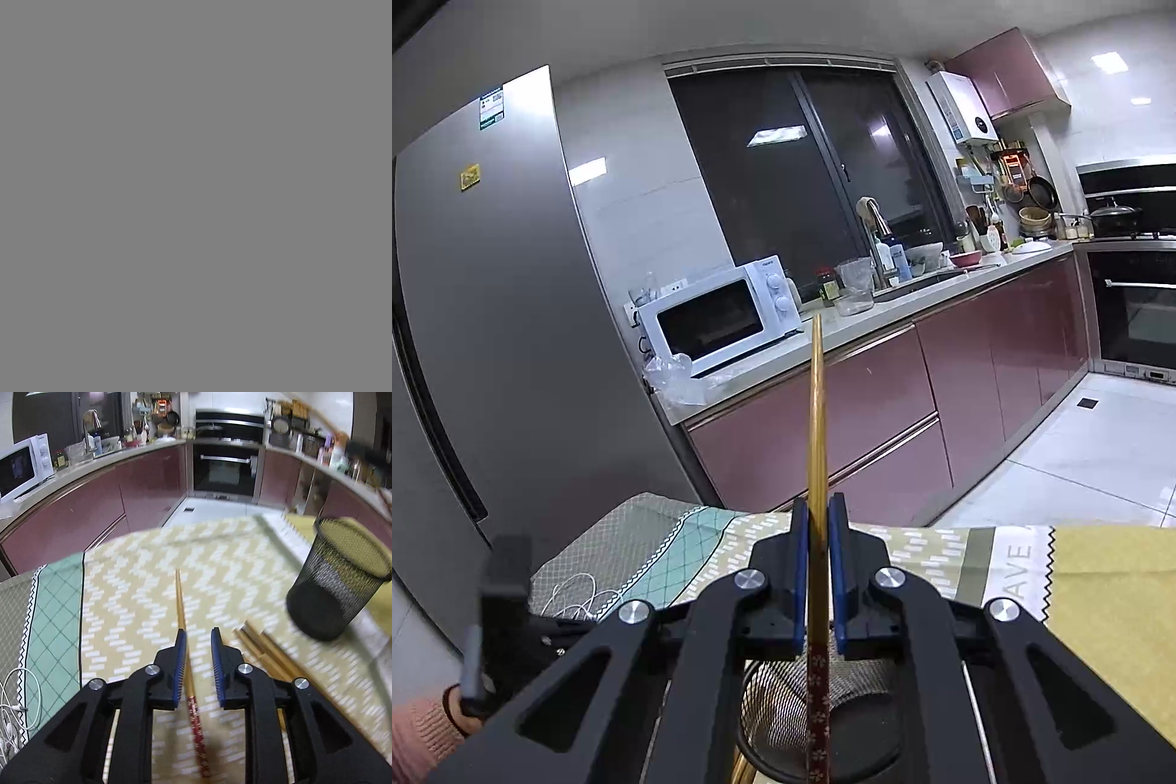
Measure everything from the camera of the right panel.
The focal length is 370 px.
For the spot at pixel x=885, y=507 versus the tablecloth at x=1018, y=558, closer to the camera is the tablecloth at x=1018, y=558.
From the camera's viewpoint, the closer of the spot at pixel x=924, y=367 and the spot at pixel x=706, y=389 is the spot at pixel x=706, y=389.
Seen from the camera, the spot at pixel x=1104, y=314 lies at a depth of 1473 mm.
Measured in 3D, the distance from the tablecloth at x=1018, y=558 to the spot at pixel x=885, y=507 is 936 mm.
